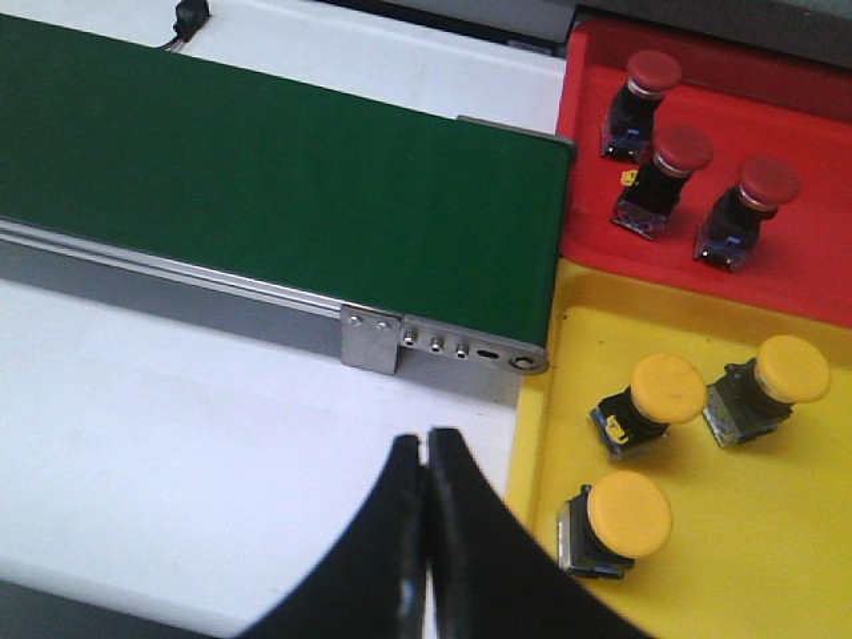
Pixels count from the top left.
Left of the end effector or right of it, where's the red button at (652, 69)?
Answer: right
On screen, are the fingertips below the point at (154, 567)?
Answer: no
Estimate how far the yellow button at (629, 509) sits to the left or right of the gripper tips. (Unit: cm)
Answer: 8.8 centimetres right
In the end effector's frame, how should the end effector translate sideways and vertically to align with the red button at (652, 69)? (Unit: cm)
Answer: 15.2 centimetres right; 6.3 centimetres up
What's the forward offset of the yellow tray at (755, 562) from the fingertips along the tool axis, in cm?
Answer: approx. 19.2 centimetres
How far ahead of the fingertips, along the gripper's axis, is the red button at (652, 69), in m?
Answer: approx. 0.382 metres
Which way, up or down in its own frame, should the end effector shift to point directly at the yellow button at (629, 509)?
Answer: down
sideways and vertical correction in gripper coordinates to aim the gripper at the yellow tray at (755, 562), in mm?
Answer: 177 millimetres right; 187 millimetres down
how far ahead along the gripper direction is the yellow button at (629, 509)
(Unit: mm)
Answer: approx. 146 millimetres
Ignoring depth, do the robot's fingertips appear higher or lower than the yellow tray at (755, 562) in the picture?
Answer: higher
